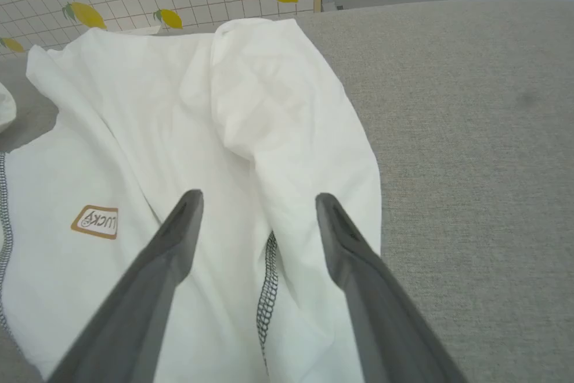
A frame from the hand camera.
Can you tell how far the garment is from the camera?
217 mm.

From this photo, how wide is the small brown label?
21 mm.

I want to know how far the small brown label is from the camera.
207 mm.

